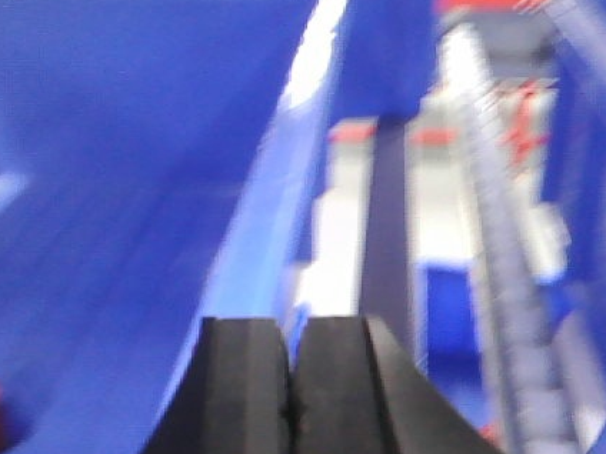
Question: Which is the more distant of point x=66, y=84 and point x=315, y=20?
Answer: point x=66, y=84

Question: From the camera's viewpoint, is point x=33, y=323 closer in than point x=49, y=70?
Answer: yes

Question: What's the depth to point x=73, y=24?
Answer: approximately 0.545 m

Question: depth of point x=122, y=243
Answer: approximately 0.533 m

